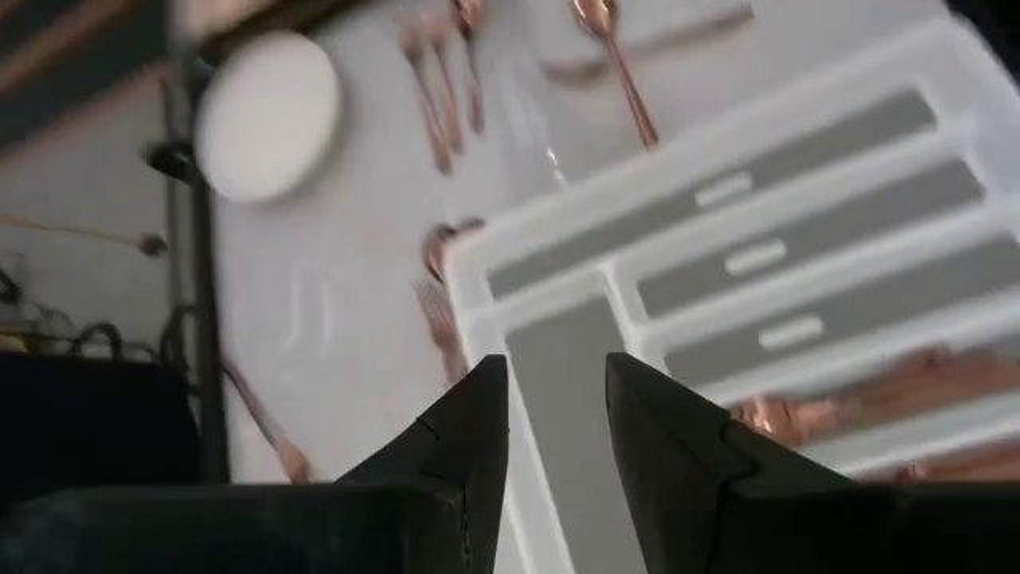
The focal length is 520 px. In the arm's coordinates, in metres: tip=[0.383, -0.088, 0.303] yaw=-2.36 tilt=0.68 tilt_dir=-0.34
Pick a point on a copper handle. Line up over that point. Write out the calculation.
Copper handle: pixel (646, 129)
Where the gripper would land: (666, 412)
Gap right in the picture: about 0.001 m
Gap up in the picture: about 0.235 m
Picture right, in the arm's axes = (cos(yaw), sin(yaw)) = (cos(-2.36), sin(-2.36)) = (-0.710, -0.704)
Picture up, in the arm's axes = (-sin(yaw), cos(yaw)) = (0.704, -0.710)
Move = gap right * picture right + gap up * picture up = 0.001 * (-0.710, -0.704) + 0.235 * (0.704, -0.710) = (0.165, -0.168) m
Target = tip + move = (0.383, -0.088) + (0.165, -0.168) = (0.548, -0.256) m
Length of the move = sqrt(0.165^2 + (-0.168)^2) = 0.235 m
Lined up before moving (within 0.02 m)? 0.235 >= 0.02, so no
